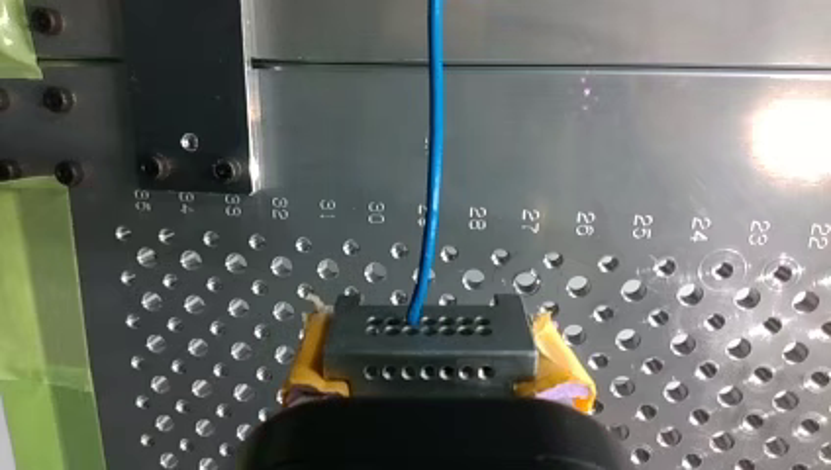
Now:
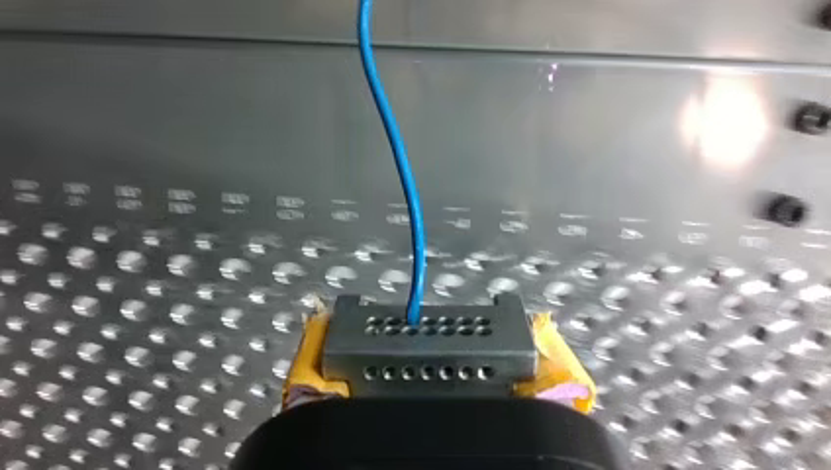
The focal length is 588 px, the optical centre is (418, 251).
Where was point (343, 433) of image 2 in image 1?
on the gripper
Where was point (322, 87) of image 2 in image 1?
out of view
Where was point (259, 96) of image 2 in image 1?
out of view
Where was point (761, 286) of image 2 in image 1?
out of view
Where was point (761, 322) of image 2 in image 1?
out of view
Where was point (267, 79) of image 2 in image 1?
out of view
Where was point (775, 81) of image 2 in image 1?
out of view
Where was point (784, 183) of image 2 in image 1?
out of view
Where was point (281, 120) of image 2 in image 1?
out of view
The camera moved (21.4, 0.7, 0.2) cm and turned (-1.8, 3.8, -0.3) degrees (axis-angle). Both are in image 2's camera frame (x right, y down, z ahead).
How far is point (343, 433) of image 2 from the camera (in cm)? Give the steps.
Same point in image 1: it moves with the camera, so can't triangulate
Estimated depth ≈ 7.6 cm
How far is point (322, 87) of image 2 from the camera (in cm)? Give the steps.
Same point in image 1: out of view, so can't triangulate
Estimated depth ≈ 19.7 cm
